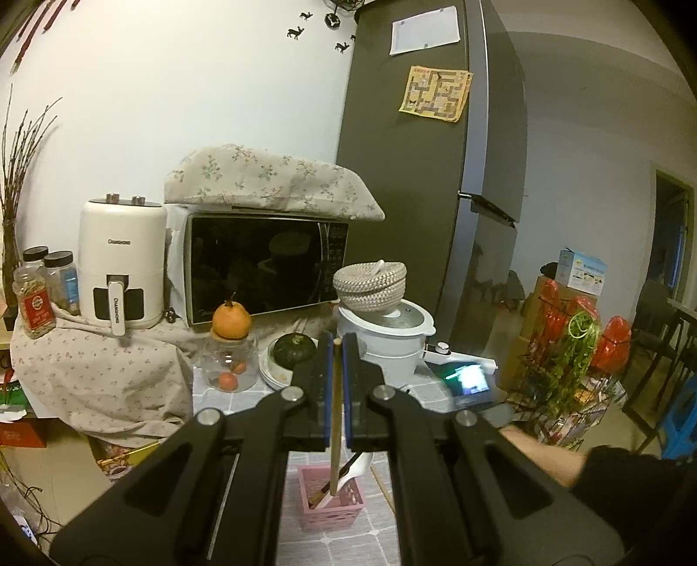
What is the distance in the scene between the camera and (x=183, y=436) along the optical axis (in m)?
0.051

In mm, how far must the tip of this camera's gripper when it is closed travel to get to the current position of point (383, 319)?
475

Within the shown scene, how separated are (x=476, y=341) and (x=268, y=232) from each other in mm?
1041

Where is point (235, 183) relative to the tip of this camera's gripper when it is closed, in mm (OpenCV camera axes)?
(-201, -213, 352)

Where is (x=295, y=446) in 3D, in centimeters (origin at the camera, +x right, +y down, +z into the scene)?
(-1.2, 4.8, 6.3)

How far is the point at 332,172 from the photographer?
2.131ft

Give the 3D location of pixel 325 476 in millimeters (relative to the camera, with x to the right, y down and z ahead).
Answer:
(-15, 269, 282)

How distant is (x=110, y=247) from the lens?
0.399 meters

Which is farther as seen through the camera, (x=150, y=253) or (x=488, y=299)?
(x=488, y=299)

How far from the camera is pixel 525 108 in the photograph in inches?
38.14

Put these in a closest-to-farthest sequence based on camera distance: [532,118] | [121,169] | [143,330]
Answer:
[143,330] → [121,169] → [532,118]

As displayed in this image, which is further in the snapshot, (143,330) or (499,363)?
(499,363)

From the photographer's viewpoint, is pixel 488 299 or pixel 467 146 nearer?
pixel 467 146

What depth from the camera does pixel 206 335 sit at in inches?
22.41

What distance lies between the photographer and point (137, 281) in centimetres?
46.3

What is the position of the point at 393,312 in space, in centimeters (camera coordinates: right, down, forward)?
(13.5, 9.2, 62.2)

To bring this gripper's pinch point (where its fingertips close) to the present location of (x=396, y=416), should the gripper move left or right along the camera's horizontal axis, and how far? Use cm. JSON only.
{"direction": "right", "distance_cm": 1.7}

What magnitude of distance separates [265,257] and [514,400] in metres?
0.830

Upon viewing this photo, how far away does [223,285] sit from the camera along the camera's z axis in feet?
1.812

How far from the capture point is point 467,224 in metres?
0.675

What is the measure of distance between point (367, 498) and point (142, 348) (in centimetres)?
53.4

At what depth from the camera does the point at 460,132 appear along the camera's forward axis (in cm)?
64.6

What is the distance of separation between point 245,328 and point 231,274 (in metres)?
0.132

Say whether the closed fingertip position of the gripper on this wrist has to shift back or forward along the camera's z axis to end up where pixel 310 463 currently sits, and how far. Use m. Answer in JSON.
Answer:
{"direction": "forward", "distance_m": 0.240}

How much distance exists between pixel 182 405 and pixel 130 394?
13.8 centimetres

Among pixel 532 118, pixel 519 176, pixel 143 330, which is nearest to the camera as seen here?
pixel 143 330

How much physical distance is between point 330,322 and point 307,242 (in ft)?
1.000
